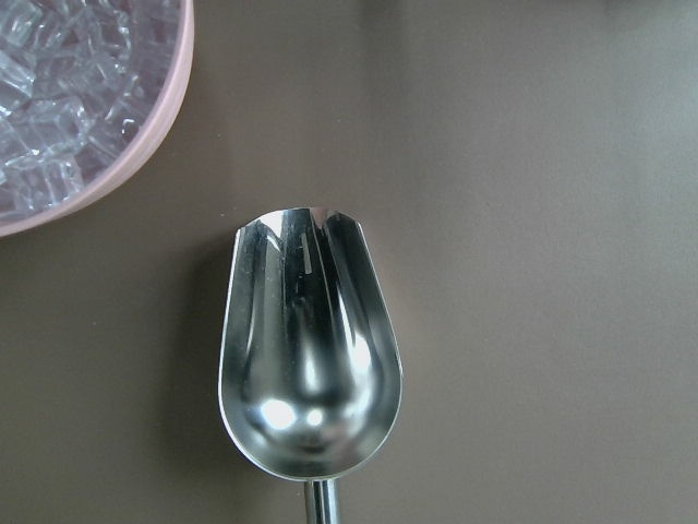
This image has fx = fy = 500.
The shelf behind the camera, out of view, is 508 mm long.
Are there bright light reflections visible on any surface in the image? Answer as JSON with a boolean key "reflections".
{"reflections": true}

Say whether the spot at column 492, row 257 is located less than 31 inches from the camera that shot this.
yes

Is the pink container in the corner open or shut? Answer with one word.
Open

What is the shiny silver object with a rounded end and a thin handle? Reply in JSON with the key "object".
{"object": "scoop"}

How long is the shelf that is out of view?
508 mm

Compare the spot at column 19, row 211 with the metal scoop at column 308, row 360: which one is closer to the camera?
the spot at column 19, row 211

